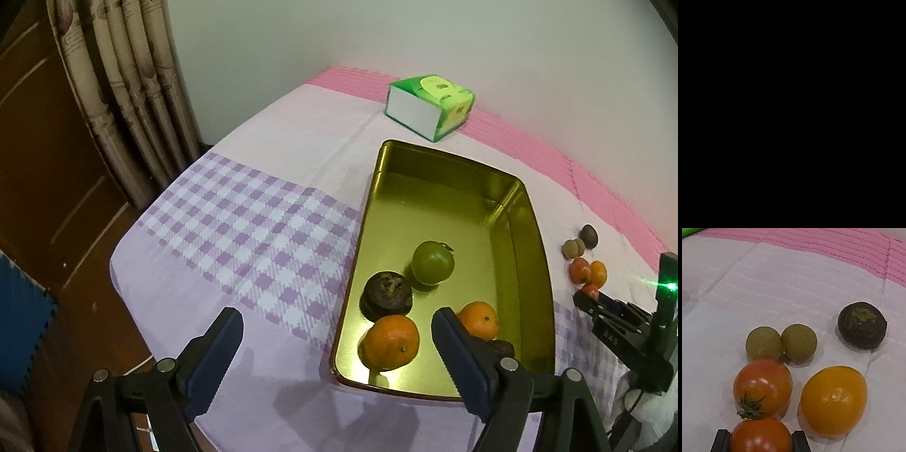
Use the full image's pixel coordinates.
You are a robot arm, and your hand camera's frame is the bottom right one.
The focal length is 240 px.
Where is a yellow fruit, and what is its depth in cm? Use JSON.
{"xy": [833, 399], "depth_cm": 11.2}
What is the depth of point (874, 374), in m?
0.151
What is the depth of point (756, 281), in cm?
21.5
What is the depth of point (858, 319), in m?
0.155
